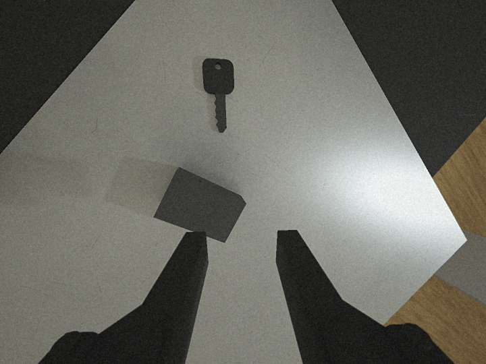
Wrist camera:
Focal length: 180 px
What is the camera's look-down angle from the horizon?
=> 71 degrees.
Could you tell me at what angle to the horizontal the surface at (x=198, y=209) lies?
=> 0 degrees.
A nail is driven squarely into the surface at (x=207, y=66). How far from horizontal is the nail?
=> 90 degrees.
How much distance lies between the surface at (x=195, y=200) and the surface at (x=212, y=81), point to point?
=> 0.073 meters.
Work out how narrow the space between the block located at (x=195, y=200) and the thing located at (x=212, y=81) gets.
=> 0.033 meters.
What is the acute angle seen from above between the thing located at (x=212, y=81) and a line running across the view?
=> 89 degrees.
